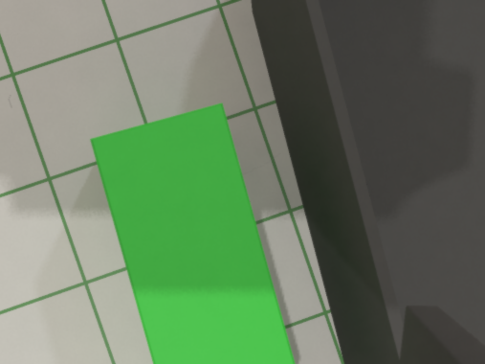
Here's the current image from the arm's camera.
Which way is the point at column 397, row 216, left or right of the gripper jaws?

right

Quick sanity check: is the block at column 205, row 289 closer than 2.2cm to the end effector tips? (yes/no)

No

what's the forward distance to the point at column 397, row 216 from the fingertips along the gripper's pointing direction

10.6cm or so.

